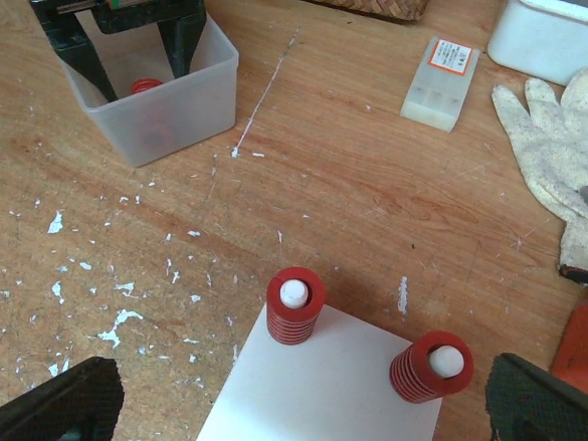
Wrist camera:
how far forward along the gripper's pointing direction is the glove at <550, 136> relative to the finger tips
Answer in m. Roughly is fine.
The glove at <550, 136>: 0.28 metres.
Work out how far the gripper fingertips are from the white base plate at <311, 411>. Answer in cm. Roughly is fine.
The gap is 14 centimetres.
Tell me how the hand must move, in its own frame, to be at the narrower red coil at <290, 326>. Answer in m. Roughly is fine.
You'd move 0.01 metres to the left, 0.06 metres down and 0.09 metres forward.
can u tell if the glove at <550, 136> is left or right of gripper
Easy: right.
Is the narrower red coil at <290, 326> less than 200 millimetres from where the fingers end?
yes
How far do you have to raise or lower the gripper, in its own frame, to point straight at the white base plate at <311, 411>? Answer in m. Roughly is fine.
The up/down move of the end effector in its own frame that lines it up with the white base plate at <311, 411> is 0.11 metres down.
